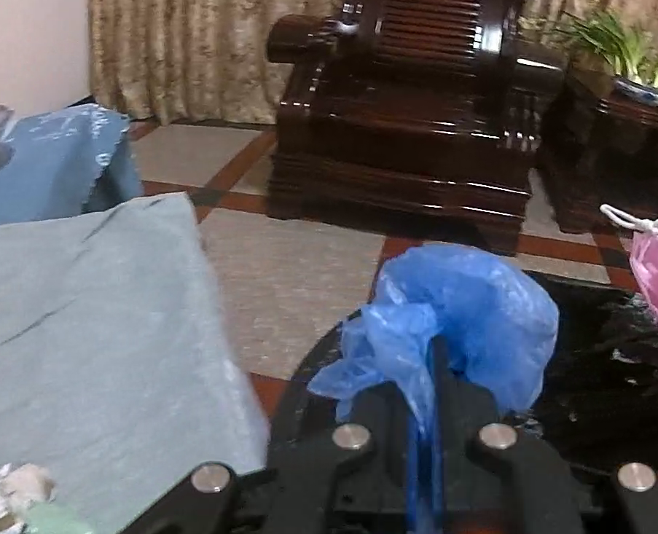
Input: I'm wondering how far the crumpled blue plastic bag at pixel (462, 316) is from the dark wooden armchair at pixel (419, 84). Tell me briefly.
Output: About 1685 millimeters apart.
Input: Distance from camera to the dark wooden armchair at pixel (419, 84) minus distance to the worktop at pixel (55, 288): what is it? Tell me briefly.
Output: Around 1207 millimeters deeper.
Input: In this picture, how far from the camera is the crumpled blue plastic bag at pixel (462, 316)? Tell me briefly.
Output: Depth: 116 millimeters.
Input: Looking at this photo, what's the depth of pixel (269, 264)? Tell me briefly.
Output: Around 1272 millimeters.
Input: Say which is more distant from the camera: pixel (281, 369) or pixel (235, 162). Answer in a sentence.
Output: The more distant is pixel (235, 162).
Input: Is it pixel (600, 310) or pixel (589, 140) that's closer to the camera? Answer in a sentence.
Output: Pretty sure it's pixel (600, 310).
Input: What's the spatial distance between the worktop at pixel (55, 288) and pixel (269, 264)? Answer in a sentence.
Output: It comes to 877 millimeters.
